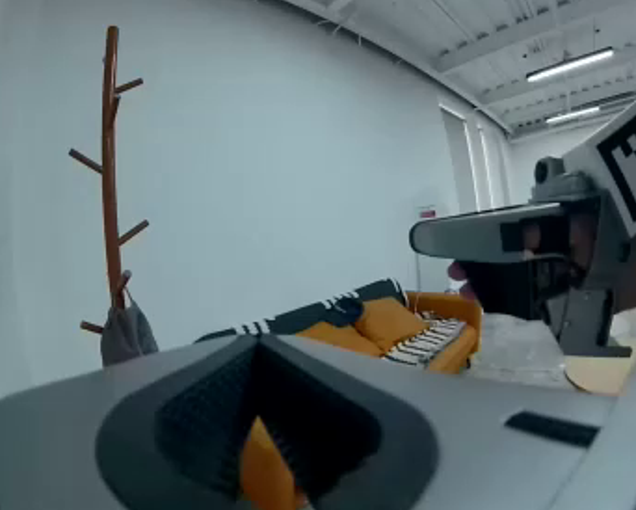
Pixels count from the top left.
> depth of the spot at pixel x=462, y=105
The spot at pixel x=462, y=105 is at a depth of 3.570m.
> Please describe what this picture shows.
The picture shows a wide-angle view of a white-walled room with a brown coat rack holding a grey item, an orange sofa with cushions and striped textiles, and grey and black gripper equipment in the foreground and at the right.
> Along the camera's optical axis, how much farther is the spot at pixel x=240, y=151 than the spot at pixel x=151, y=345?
The camera's distance to the spot at pixel x=240, y=151 is greater than its distance to the spot at pixel x=151, y=345 by 0.750m.
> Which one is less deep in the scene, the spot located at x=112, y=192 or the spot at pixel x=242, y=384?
In the depth comparison of the spot located at x=112, y=192 and the spot at pixel x=242, y=384, the closer one is the spot at pixel x=242, y=384.
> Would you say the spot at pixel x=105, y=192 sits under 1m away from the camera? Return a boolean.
true
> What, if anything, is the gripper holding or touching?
No object can be clearly seen in the grip of the gripper.
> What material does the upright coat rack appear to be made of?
The coat rack appears to be made of wood.
